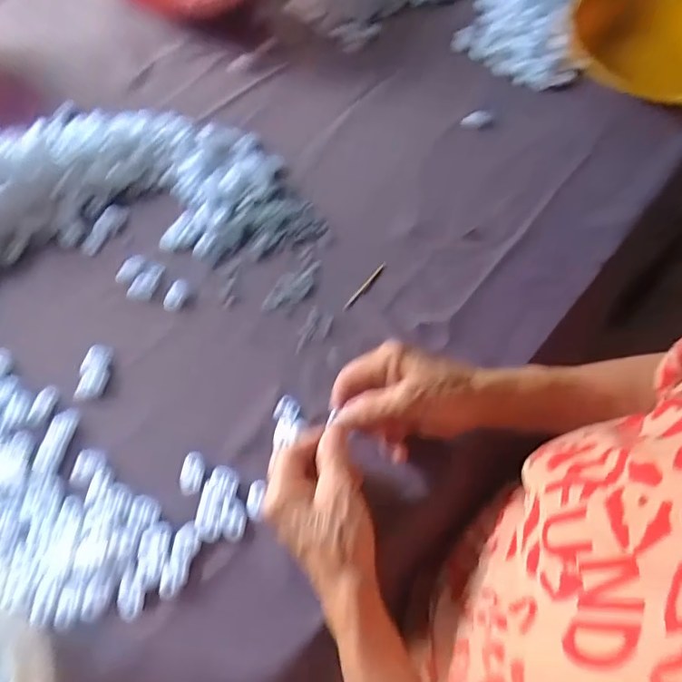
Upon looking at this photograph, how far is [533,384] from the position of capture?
399mm

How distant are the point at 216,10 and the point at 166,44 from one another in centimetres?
9.8

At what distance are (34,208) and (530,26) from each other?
620mm

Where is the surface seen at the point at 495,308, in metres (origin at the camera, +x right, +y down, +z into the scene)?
(0.146, -0.030, 0.500)

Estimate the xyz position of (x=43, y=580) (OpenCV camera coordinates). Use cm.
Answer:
(-21.0, 16.9, 37.4)

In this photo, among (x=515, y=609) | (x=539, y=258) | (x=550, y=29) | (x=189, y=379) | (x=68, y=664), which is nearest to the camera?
(x=515, y=609)

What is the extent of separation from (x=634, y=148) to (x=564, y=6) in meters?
0.248

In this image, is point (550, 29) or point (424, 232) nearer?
point (424, 232)

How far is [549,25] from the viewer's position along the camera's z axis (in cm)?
67.3

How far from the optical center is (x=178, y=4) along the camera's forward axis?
63.8cm

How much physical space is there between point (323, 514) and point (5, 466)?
25.5 centimetres

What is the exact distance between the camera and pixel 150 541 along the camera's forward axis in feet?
1.289

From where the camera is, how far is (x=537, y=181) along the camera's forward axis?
23.01 inches

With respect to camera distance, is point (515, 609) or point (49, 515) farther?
point (49, 515)

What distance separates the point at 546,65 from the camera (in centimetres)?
65.6

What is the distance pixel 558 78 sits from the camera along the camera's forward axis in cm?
65.9

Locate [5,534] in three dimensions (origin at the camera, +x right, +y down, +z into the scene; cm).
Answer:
(-24.5, 14.2, 38.7)

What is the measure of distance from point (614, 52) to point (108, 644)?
83.0 centimetres

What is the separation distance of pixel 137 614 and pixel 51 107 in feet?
2.126

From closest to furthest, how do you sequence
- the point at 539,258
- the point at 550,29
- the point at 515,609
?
the point at 515,609
the point at 539,258
the point at 550,29

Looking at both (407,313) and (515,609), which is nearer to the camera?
(515,609)

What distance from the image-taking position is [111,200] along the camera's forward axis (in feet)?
1.795

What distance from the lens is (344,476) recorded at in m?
0.356
